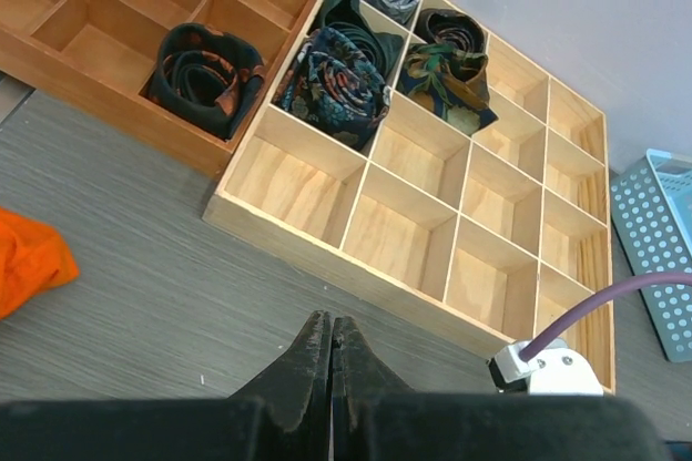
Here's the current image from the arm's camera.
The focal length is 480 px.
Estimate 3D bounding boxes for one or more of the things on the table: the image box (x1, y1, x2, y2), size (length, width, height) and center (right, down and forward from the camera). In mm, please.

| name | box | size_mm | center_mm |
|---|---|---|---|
| dark folded necktie | [147, 23, 264, 140] | [87, 82, 71] | [-125, -114, 425] |

